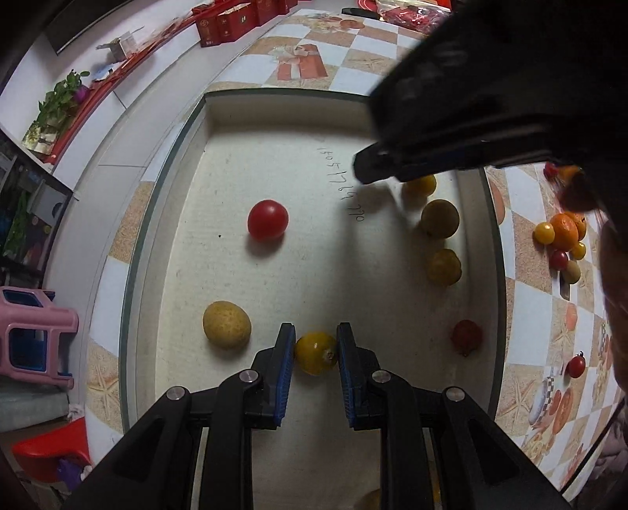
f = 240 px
The z-distance from the camera to pixel x=445, y=229 is 5.1 inches.
The distance from the camera to pixel x=325, y=327 comes out to 5.1 inches.
The distance from the camera to pixel x=411, y=255 is 5.6 inches.
Of the two, pixel x=358, y=259 and pixel x=156, y=145, the one nearest the camera is pixel x=358, y=259.
Pixel x=518, y=250 sits 6.0 inches from the camera.
Pixel x=491, y=310 has a depth from the camera of 4.5 inches.
The estimated distance from pixel x=358, y=259 to pixel x=445, y=229 is 2.3 inches.
